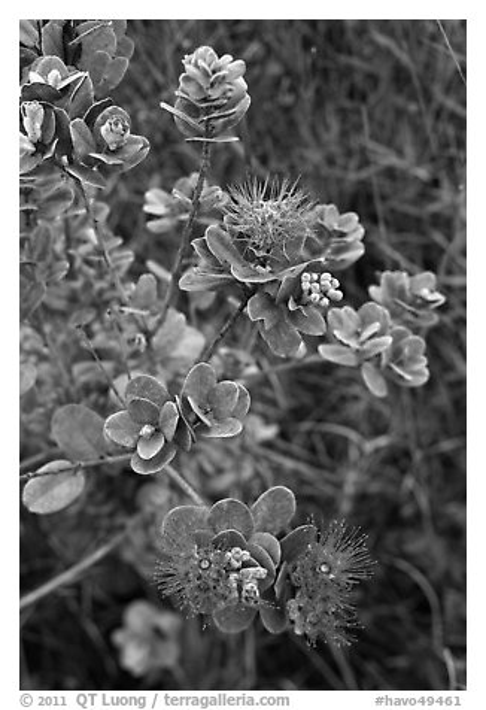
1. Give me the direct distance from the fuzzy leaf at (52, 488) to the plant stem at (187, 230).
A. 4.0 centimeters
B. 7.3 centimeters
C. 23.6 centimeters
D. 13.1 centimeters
D
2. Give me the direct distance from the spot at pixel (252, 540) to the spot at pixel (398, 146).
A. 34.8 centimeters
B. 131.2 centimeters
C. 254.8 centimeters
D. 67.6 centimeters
A
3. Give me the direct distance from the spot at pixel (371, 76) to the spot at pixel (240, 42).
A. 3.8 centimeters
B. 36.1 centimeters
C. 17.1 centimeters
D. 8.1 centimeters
D
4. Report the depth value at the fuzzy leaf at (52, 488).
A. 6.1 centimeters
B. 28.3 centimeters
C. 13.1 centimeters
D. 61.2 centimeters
D
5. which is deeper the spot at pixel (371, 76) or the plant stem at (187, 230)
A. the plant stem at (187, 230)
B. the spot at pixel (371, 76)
B
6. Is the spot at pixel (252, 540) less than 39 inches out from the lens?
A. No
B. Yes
B
